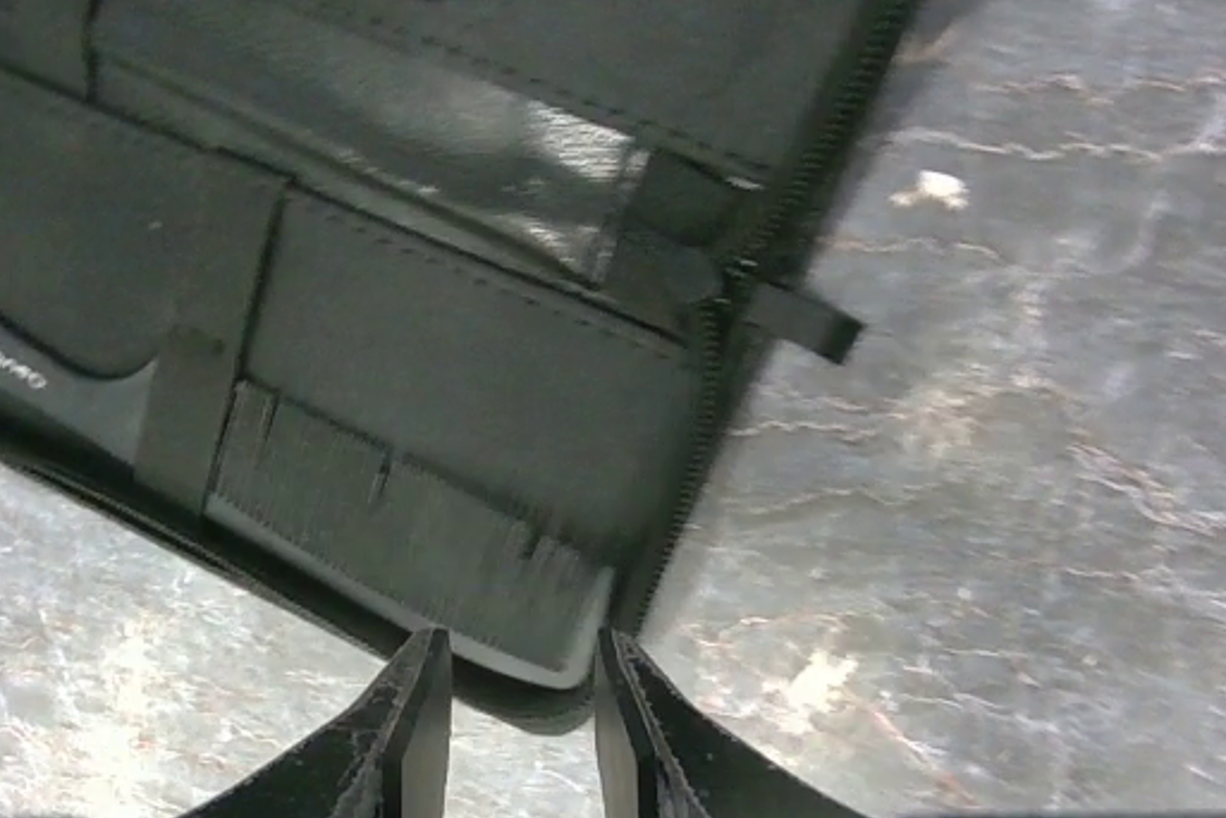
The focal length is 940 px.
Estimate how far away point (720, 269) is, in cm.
16.4
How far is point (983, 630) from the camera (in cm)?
18.1
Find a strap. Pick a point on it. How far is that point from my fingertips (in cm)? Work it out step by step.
Where the fingertips would meet: pixel (523, 654), depth ≈ 14.9 cm
Strap: pixel (187, 407), depth ≈ 21.5 cm
Forward = object depth - fingertip depth = 21.5 - 14.9 = 6.6 cm
Right of the fingertips ≈ -7.8 cm
Down from the fingertips ≈ -4.7 cm
Distance = sqrt(forward^2 + right^2 + down^2) = sqrt(6.6^2 + (-7.8)^2 + (-4.7)^2) = 11.2 cm
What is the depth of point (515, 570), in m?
0.200
